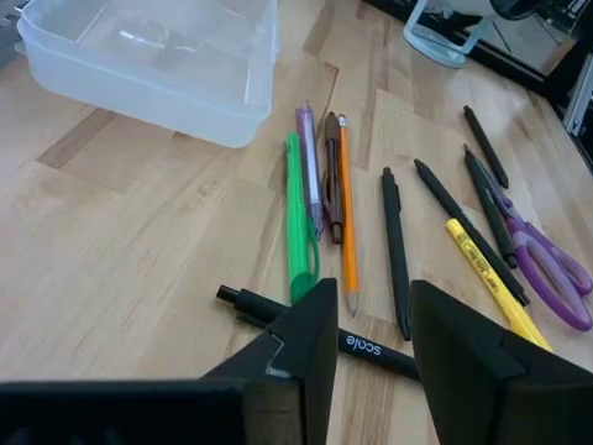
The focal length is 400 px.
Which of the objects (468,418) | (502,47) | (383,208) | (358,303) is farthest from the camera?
(502,47)

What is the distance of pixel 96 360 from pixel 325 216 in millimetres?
152

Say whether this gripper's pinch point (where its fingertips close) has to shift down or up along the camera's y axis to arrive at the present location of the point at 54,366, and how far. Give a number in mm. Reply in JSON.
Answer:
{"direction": "down", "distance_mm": 37}

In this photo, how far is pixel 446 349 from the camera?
75 millimetres

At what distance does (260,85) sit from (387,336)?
0.682ft

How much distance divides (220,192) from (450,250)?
172 mm

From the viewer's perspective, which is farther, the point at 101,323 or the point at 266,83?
the point at 266,83

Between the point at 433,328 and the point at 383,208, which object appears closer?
the point at 433,328

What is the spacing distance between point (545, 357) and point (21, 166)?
24.1 cm

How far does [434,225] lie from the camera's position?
0.304 m

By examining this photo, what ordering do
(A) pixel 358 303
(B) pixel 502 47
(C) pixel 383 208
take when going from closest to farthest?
(A) pixel 358 303 → (C) pixel 383 208 → (B) pixel 502 47

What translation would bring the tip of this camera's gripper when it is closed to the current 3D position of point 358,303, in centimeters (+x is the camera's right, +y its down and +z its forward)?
(1.5, 2.6, 12.2)

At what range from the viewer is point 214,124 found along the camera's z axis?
0.265 metres

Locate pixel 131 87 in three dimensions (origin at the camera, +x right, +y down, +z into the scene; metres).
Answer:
(-0.095, -0.079, 0.244)

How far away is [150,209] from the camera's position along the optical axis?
22.3 centimetres

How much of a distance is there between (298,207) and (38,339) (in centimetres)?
14.7

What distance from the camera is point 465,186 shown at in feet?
1.199

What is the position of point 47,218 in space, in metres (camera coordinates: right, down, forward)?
(-0.118, -0.002, 0.204)

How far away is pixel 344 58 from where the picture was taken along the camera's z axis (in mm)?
443

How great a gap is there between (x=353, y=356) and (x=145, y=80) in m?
0.196

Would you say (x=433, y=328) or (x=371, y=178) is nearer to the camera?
(x=433, y=328)

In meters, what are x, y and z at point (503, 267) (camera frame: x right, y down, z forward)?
(0.158, 0.034, 0.289)

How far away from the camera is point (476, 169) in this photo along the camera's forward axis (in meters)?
0.378

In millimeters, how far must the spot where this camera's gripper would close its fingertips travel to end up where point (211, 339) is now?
110

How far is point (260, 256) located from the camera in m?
0.227

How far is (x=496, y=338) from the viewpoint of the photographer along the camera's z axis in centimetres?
6.8

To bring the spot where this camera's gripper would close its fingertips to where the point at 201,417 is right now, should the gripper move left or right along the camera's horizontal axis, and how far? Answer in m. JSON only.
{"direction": "left", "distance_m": 0.030}
